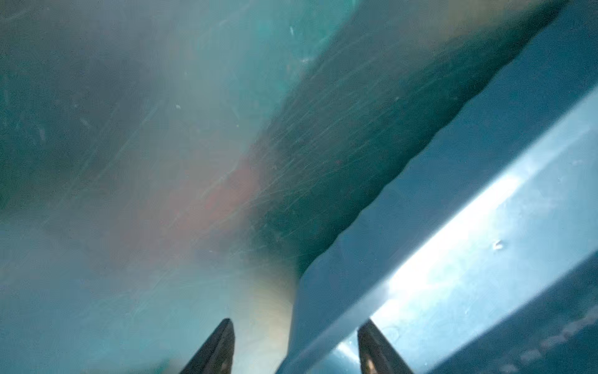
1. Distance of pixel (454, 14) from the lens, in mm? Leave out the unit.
87
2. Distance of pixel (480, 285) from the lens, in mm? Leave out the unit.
121
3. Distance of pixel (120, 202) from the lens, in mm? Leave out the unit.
111
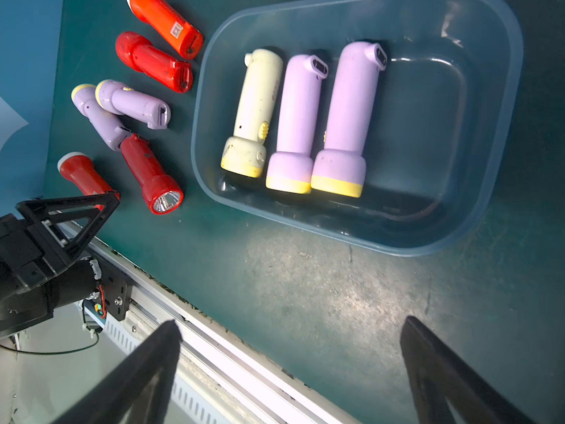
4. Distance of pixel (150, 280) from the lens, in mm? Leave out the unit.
394
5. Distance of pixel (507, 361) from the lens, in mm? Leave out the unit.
196
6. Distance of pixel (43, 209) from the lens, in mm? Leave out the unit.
221
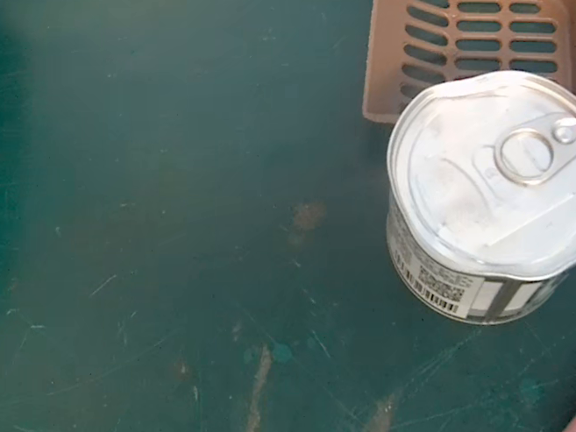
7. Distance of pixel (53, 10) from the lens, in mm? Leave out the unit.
354
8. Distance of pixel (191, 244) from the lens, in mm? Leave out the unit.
286
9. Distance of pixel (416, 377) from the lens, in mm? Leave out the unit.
253
